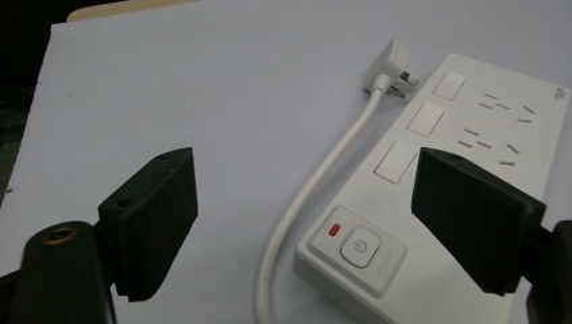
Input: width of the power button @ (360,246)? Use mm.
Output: 13 millimeters.
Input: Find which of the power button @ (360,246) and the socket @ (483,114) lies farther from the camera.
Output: The socket.
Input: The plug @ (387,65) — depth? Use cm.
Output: 21.8 centimeters.
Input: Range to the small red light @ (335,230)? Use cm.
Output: 13.9 centimeters.
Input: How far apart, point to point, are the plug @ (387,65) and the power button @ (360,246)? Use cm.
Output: 14.5 centimeters.
